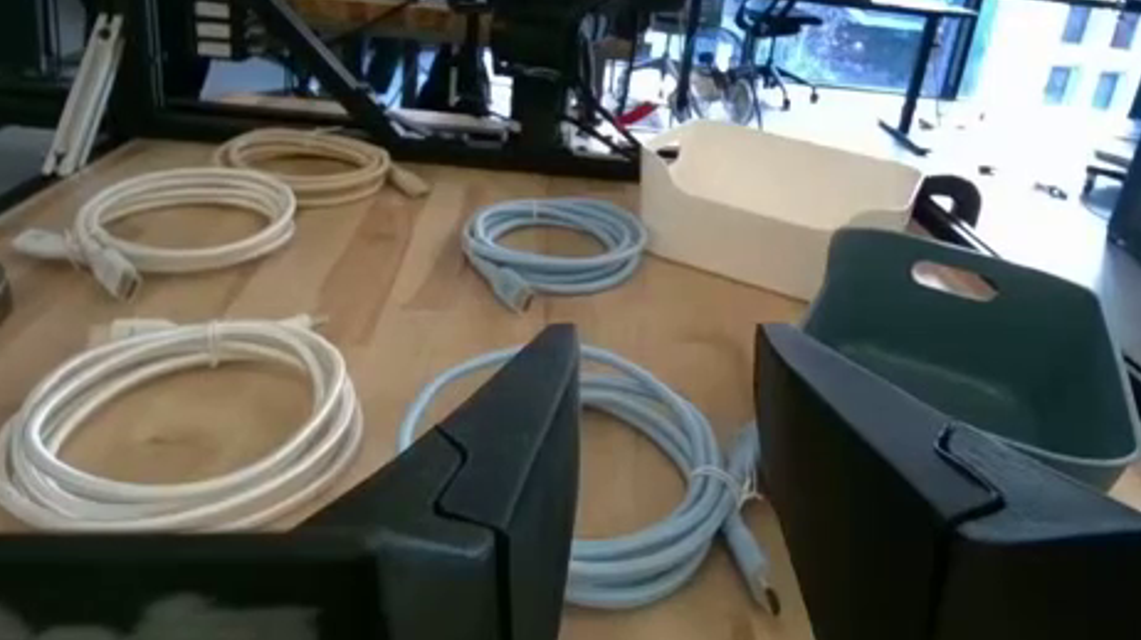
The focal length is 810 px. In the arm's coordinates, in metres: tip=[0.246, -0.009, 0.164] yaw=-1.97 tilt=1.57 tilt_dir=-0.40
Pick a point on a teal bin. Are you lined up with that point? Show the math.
Teal bin: pixel (1003, 359)
Spot straight below the gripper: below the image
Offset right in the image ≈ 0.229 m
Offset up in the image ≈ 0.312 m
Image right, in the arm's axes = (cos(yaw), sin(yaw)) = (cos(-1.97), sin(-1.97)) = (-0.389, -0.921)
Image up, in the arm's axes = (-sin(yaw), cos(yaw)) = (0.921, -0.389)
Move = offset right * image right + offset up * image up = 0.229 * (-0.389, -0.921) + 0.312 * (0.921, -0.389) = (0.198, -0.332) m
Target = tip + move = (0.246, -0.009) + (0.198, -0.332) = (0.444, -0.341) m
Distance to move = sqrt(0.198^2 + (-0.332)^2) = 0.387 m
Lined up (within 0.02 m)? 0.387 >= 0.02, so no
